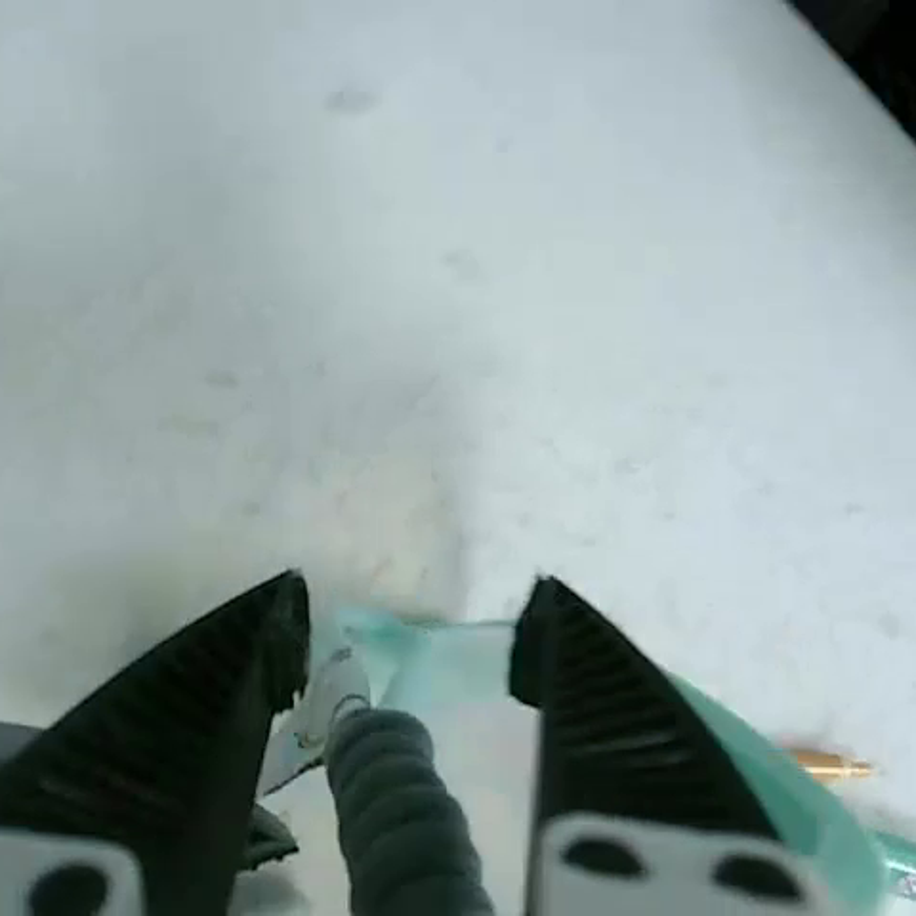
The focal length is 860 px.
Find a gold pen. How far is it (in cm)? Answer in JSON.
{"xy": [829, 768], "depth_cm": 32.0}
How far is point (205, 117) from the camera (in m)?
0.352
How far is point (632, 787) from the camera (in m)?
0.087
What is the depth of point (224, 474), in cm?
32.4
